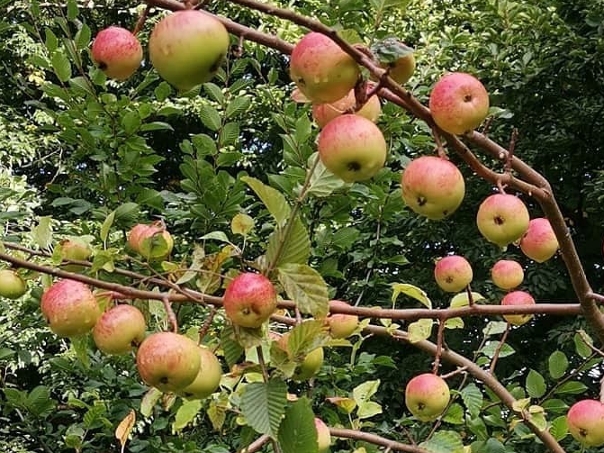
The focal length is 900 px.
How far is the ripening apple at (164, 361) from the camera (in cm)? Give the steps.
Edge pixels: (135, 360), (201, 360)
Real size ≈ 6.7 cm
Size in pixels = 201 − 135 = 66 px
Depth = focal length × real size / size in pixels = 900 × 6.7 / 66 = 91.4 cm
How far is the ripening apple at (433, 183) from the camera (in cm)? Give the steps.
Edge pixels: (401, 187), (465, 187)
Real size ≈ 6.5 cm
Size in pixels = 465 − 401 = 64 px
Depth = focal length × real size / size in pixels = 900 × 6.5 / 64 = 91.4 cm
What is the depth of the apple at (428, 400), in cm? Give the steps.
Edge pixels: (428, 372), (428, 421)
Real size ≈ 7.0 cm
Size in pixels = 421 − 372 = 49 px
Depth = focal length × real size / size in pixels = 900 × 7.0 / 49 = 128.6 cm
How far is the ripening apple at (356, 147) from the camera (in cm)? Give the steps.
Edge pixels: (317, 147), (387, 147)
Real size ≈ 5.9 cm
Size in pixels = 387 − 317 = 70 px
Depth = focal length × real size / size in pixels = 900 × 5.9 / 70 = 75.9 cm
